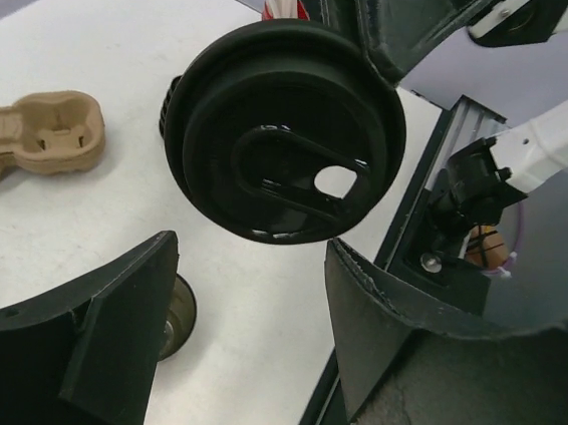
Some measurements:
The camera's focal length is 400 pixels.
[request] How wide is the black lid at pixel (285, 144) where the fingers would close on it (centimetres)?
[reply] roughly 8.3 cm
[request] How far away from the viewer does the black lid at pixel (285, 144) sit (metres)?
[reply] 0.136 m or so.
